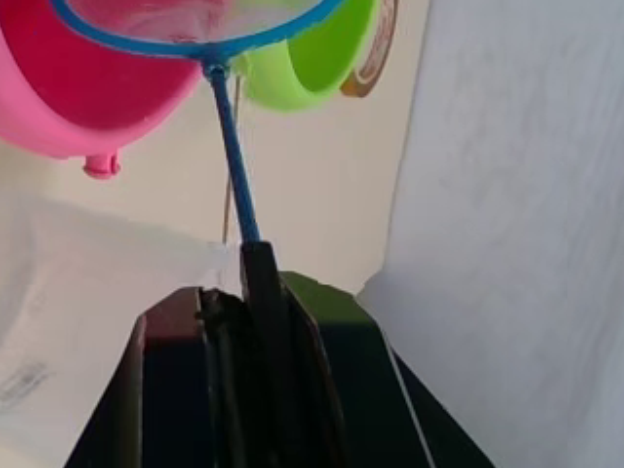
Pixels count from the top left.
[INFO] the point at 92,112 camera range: 19cm
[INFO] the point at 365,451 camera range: 6cm
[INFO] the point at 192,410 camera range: 7cm
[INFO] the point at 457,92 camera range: 79cm
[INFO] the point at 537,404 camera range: 87cm
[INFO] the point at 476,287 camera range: 86cm
